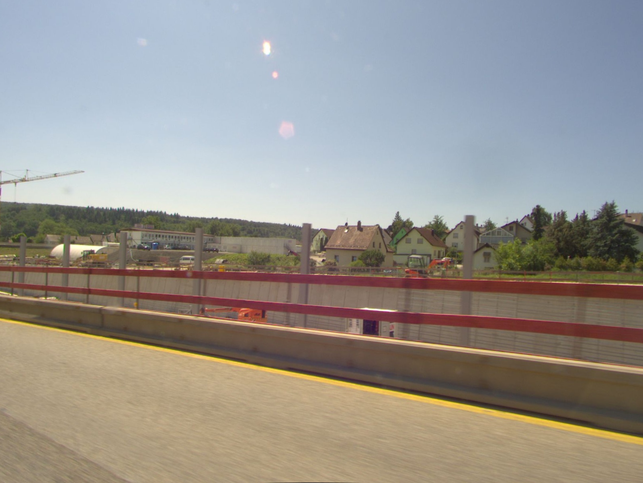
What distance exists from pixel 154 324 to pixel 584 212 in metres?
75.2

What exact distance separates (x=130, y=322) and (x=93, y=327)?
109 centimetres

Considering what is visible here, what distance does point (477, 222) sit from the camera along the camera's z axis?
1030 centimetres

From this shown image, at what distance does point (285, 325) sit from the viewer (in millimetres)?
38147

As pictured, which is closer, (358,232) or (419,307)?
(419,307)

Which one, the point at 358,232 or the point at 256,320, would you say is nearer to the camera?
the point at 256,320

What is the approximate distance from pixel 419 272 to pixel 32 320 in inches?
1242

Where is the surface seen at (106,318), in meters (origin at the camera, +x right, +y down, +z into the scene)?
(-4.06, 1.39, 7.31)

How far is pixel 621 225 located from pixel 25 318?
238ft

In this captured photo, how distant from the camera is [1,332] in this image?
733cm

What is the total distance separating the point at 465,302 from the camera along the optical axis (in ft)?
33.4

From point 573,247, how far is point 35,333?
80253 millimetres

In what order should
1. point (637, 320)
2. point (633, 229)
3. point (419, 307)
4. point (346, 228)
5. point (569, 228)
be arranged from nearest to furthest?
point (637, 320)
point (419, 307)
point (633, 229)
point (569, 228)
point (346, 228)

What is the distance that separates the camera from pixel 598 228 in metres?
61.3

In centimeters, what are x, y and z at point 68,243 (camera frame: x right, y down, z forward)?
(-1332, 12, 2044)

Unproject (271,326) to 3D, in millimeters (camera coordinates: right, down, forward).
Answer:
(-4926, 7942, 38251)

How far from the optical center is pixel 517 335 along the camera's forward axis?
28.3m

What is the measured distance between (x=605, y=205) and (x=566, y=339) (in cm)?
4561

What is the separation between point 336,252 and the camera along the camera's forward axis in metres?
74.5

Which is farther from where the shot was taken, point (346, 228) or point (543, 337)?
point (346, 228)

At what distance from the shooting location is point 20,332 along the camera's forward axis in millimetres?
7501

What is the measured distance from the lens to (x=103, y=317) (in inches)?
292

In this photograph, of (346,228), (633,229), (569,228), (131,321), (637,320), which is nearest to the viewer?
(131,321)
